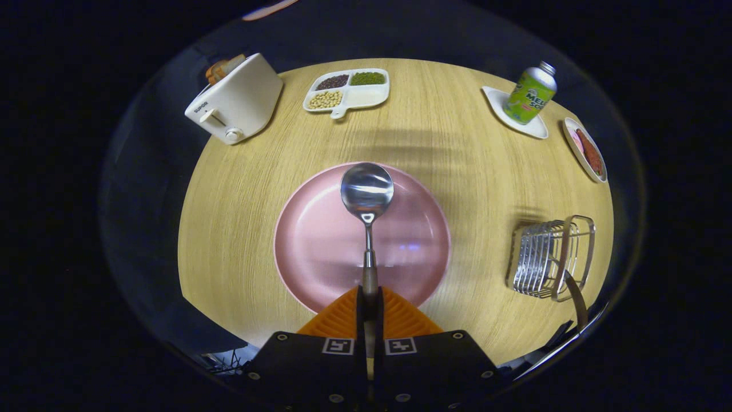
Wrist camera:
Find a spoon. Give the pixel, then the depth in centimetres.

(x=367, y=197), 14.6 centimeters

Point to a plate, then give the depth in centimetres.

(x=309, y=240), 22.7 centimeters

